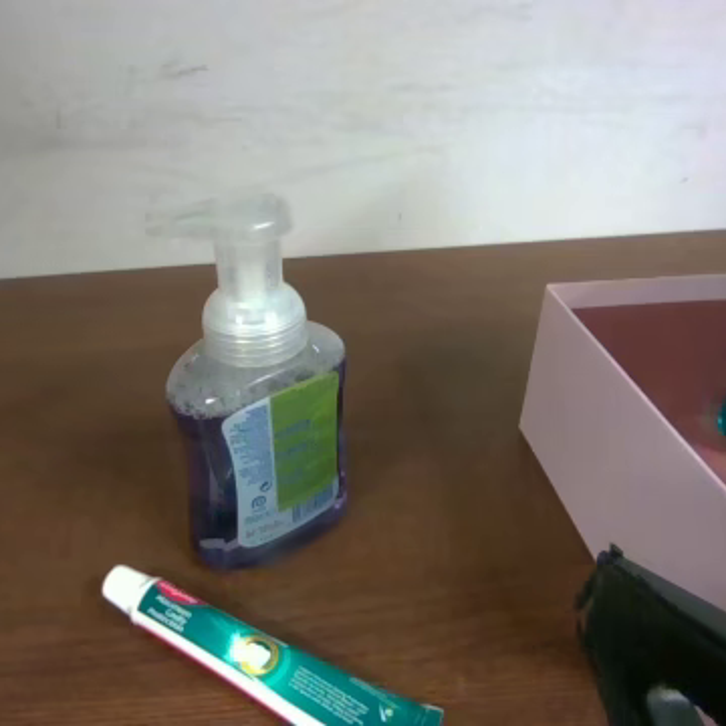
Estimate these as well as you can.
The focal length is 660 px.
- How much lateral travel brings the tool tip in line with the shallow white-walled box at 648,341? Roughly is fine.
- right: 20 cm
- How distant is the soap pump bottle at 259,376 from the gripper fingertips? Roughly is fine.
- 16 cm
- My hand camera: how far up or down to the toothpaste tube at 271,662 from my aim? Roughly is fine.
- down: 14 cm
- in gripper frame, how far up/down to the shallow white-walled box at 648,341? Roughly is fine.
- down: 7 cm
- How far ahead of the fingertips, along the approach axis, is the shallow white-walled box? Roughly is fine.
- 25 cm
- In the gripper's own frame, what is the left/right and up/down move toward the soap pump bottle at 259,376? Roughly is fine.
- left: 1 cm / down: 4 cm
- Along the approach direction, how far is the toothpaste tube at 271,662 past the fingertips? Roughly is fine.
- 10 cm
